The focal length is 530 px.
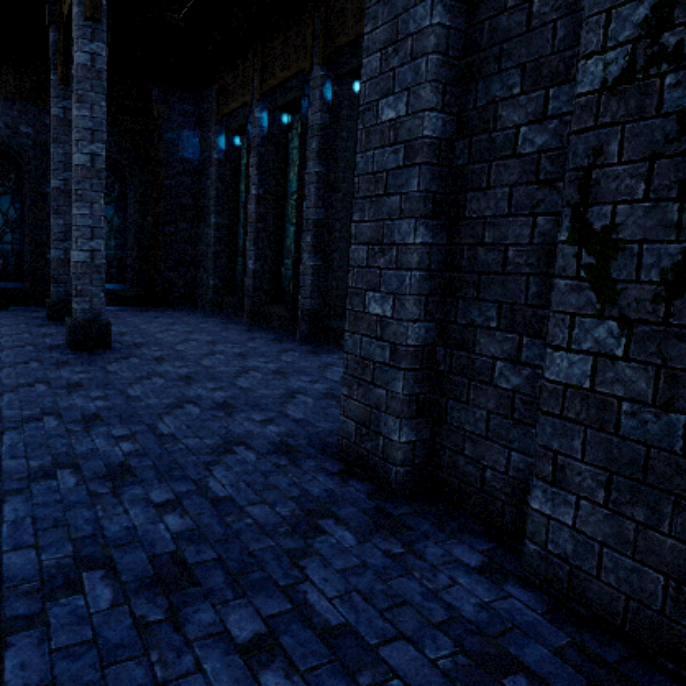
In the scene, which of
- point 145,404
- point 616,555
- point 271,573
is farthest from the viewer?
point 145,404

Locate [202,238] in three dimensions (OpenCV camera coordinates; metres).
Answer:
(-4.72, -3.50, 16.95)

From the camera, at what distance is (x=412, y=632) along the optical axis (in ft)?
8.61

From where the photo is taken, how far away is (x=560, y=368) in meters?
2.97

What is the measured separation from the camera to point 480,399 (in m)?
3.80

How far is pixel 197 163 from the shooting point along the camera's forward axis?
17.0m

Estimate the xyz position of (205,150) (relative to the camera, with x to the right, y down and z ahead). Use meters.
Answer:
(-4.49, -6.29, 16.46)

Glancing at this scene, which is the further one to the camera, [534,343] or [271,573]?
[534,343]

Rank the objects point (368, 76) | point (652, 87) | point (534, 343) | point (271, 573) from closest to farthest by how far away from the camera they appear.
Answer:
point (652, 87) → point (271, 573) → point (534, 343) → point (368, 76)

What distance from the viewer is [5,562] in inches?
109

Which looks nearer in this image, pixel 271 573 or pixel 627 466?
pixel 627 466

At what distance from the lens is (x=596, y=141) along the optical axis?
2.75 meters

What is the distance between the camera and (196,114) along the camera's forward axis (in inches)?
656

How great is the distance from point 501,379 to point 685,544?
4.47ft

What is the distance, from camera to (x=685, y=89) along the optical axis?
243cm

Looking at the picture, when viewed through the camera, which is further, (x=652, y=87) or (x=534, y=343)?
(x=534, y=343)

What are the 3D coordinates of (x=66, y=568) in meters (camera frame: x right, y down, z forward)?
(-1.53, 1.24, 2.77)

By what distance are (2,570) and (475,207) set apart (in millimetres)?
3670

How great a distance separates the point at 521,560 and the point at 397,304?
73.0 inches

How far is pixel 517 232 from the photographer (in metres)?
3.49

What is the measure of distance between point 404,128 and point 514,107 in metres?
0.77

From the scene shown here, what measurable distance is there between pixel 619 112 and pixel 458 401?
2064mm

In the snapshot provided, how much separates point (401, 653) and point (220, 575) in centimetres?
103
